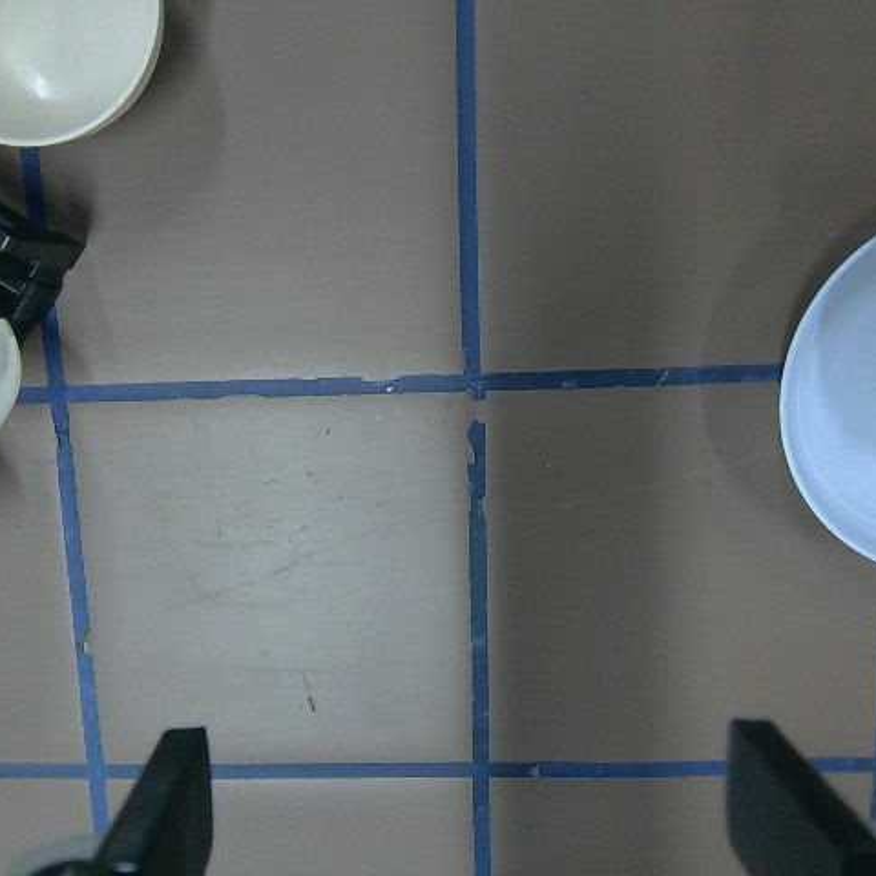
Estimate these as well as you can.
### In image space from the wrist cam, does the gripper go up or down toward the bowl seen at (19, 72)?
up

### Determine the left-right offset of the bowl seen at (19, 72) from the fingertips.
22 cm left

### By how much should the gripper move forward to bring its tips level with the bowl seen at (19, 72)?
32 cm

